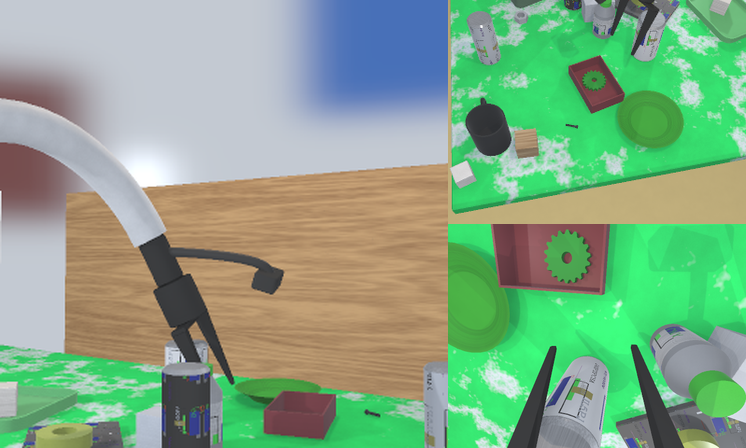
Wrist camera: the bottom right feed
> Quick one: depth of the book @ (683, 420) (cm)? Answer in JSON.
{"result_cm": 23.0}
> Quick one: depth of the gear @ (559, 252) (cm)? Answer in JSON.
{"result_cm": 18.4}
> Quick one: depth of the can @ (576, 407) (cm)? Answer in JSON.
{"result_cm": 13.2}
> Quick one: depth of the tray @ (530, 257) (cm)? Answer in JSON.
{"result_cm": 19.8}
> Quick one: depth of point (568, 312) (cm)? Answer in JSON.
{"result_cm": 21.6}
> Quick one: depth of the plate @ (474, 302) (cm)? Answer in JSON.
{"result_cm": 23.0}
